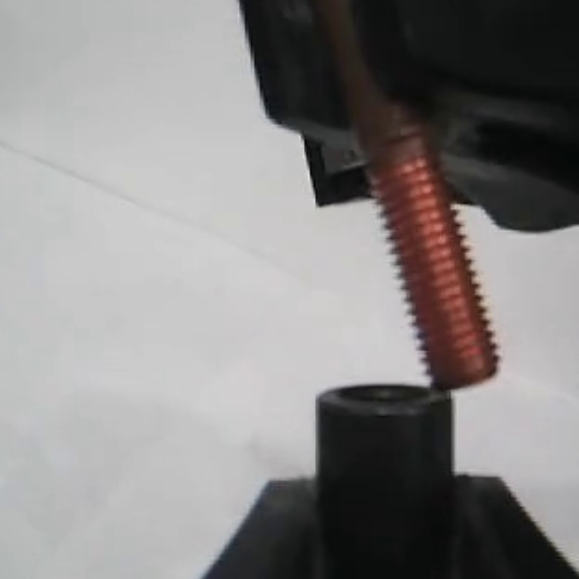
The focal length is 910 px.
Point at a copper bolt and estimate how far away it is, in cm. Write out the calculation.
Location: (394, 132)
Edges: (359, 140), (424, 119)
Apparent size = √((424 − 359)² + (140 − 119)²) = 68 px
Actual size ≈ 1.0 cm
Depth = focal length × actual size / apparent size = 910 × 1.0 / 68 = 13.4 cm
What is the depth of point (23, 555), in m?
0.412
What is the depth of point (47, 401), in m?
0.501
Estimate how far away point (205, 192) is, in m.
0.671
